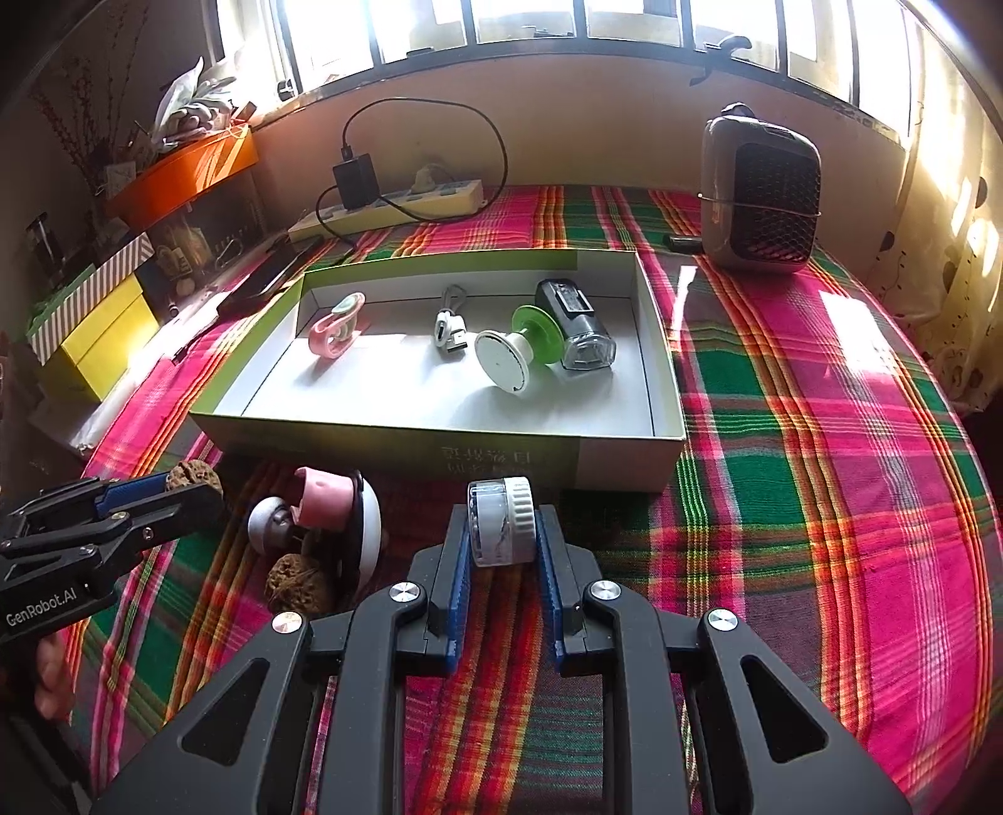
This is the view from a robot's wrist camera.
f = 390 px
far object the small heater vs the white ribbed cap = small heater
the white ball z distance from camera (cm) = 13.4
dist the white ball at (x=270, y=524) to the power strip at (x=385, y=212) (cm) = 39.1
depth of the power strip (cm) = 39.5
